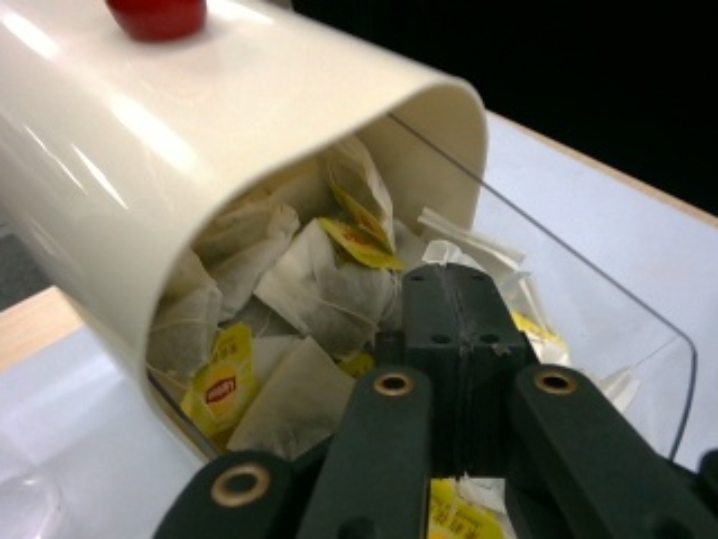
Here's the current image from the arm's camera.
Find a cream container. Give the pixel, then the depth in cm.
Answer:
x=153, y=169, 11 cm
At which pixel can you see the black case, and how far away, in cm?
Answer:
not in the image
